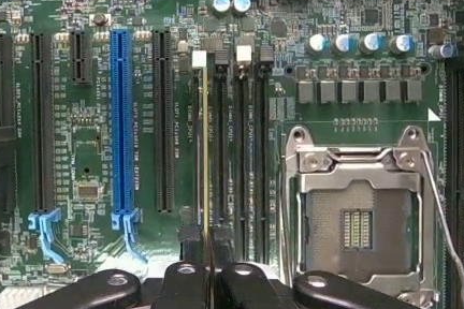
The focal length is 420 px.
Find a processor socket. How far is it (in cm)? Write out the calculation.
Location: (362, 210)
Opposite edges: (291, 214), (434, 210)
Apparent span = √((434 - 291)² + (214 - 210)²) = 143 px
Actual span ≈ 7.0 cm
Depth = focal length × actual span / apparent span = 420 × 7.0 / 143 = 20.6 cm
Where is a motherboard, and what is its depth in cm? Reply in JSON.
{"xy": [176, 88], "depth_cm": 21.3}
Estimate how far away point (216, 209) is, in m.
0.212
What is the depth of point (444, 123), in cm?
20.8
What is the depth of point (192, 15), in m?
0.212
